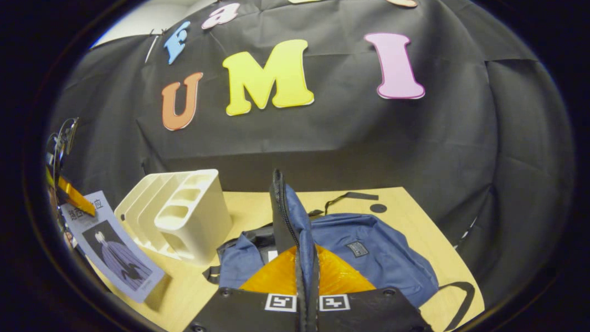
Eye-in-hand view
1. Camera-to-schoolbag located at (379, 254) range? Reply in plain English.
Depth: 30.2 centimetres.
2. Tell me the distance from the viewpoint to the surface at (221, 159). Reply in plain English.
About 74.8 centimetres.
3. please estimate depth for the surface at (235, 292)
Reply in plain English.
Roughly 6.3 centimetres.
4. Please determine whether the surface at (349, 193) is closer to the camera than the surface at (341, 288). True or false?
false
5. Report the depth value at the surface at (350, 149). Reply in plain English.
Depth: 60.2 centimetres.
6. Who's closer to the camera, the surface at (440, 81) or the surface at (459, 188)? Reply in plain English.
The surface at (440, 81), I think.
